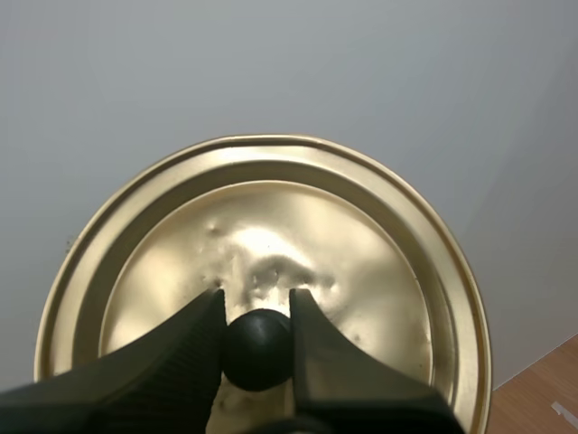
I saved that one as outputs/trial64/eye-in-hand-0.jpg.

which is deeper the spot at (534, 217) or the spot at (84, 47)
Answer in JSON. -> {"answer": "spot at (534, 217)"}
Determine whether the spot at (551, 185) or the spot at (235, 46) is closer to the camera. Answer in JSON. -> {"answer": "spot at (235, 46)"}
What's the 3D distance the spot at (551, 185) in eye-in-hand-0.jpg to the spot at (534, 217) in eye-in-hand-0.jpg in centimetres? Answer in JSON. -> {"answer_cm": 4.5}
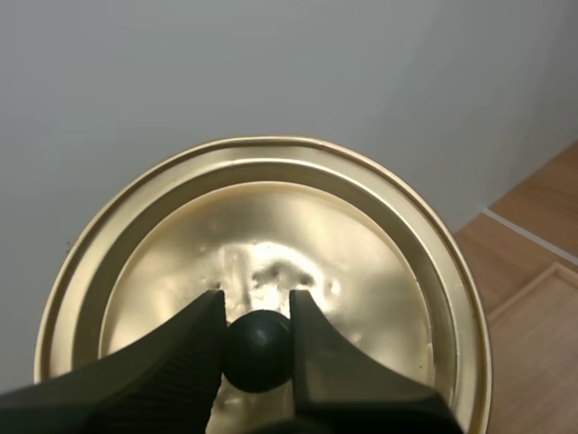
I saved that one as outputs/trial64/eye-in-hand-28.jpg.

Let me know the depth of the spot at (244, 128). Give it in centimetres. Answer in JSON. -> {"answer_cm": 32.8}
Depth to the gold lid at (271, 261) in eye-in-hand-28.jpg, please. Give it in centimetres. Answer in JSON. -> {"answer_cm": 14.4}
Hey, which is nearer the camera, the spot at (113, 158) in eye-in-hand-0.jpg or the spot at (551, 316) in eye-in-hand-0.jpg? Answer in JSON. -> {"answer": "spot at (113, 158) in eye-in-hand-0.jpg"}
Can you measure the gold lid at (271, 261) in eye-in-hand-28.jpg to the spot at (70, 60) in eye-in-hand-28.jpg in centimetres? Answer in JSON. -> {"answer_cm": 21.0}
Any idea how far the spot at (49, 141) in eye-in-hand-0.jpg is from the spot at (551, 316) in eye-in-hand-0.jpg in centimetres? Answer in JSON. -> {"answer_cm": 68.8}
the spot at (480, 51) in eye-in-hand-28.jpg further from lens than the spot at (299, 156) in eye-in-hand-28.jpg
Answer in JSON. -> {"answer": true}
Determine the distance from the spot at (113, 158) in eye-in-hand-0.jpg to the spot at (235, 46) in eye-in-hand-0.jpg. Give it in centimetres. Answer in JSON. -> {"answer_cm": 15.5}
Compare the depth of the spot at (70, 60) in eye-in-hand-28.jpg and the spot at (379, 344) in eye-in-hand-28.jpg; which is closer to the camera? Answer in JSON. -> {"answer": "spot at (379, 344) in eye-in-hand-28.jpg"}
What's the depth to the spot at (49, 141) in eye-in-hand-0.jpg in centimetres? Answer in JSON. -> {"answer_cm": 31.0}
